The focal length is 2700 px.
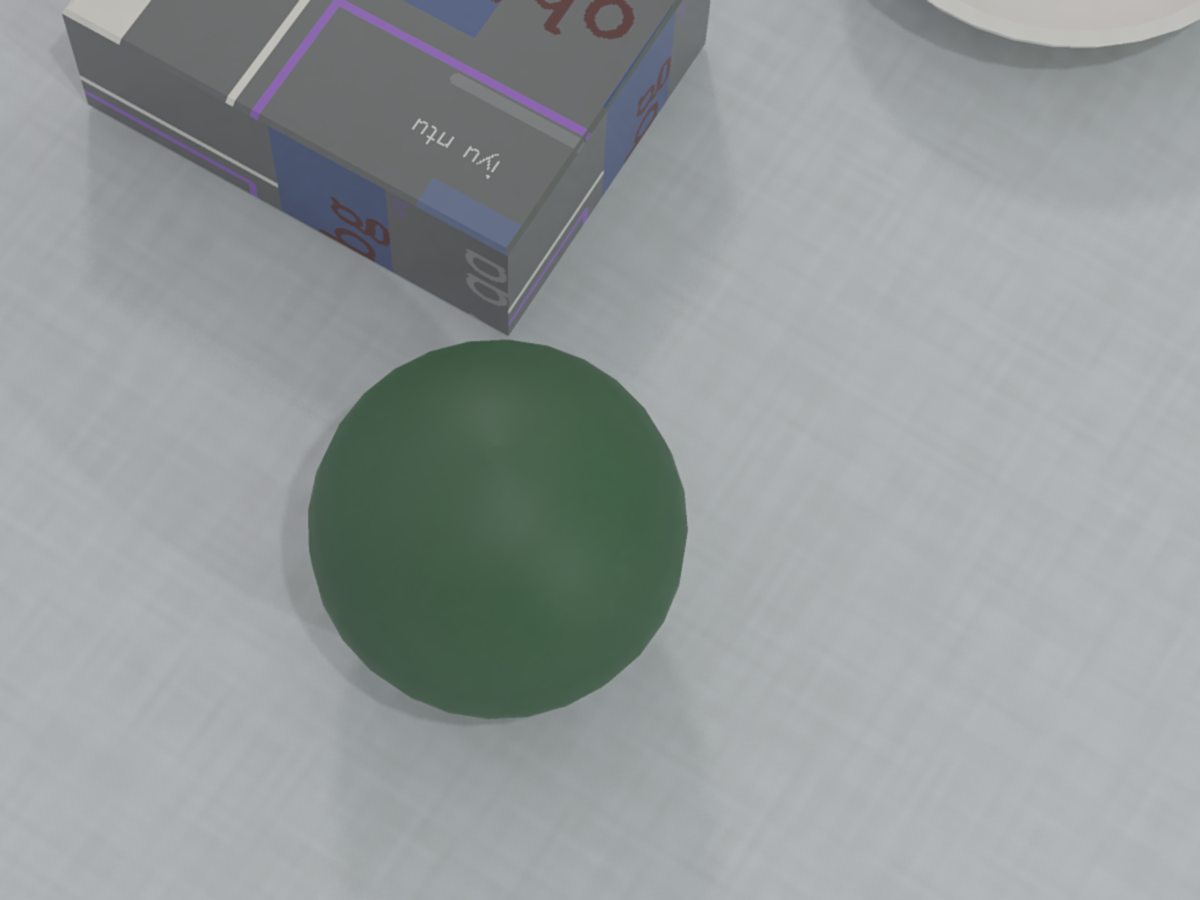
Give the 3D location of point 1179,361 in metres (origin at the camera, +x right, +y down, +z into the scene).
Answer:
(0.097, -0.015, 0.450)

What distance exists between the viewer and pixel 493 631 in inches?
14.96

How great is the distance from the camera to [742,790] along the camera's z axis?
42.0 cm

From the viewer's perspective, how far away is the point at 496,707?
393 mm

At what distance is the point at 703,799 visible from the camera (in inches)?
16.49

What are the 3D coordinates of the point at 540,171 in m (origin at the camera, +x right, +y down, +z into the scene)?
(-0.009, -0.044, 0.426)

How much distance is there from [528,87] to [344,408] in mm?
61

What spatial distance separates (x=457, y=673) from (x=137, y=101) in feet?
0.41

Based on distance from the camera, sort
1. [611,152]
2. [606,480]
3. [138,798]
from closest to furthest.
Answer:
[606,480]
[138,798]
[611,152]

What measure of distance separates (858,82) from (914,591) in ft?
0.31

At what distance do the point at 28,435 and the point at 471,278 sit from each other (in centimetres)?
7.7

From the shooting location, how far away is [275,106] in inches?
16.90

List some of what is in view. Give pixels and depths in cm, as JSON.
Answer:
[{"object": "ball", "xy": [497, 528], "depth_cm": 37.6}]

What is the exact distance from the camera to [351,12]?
43.6cm

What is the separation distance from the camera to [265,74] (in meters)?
0.43

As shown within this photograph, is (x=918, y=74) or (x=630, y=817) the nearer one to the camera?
(x=630, y=817)

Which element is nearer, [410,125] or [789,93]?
[410,125]

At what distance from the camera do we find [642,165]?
46.2 cm
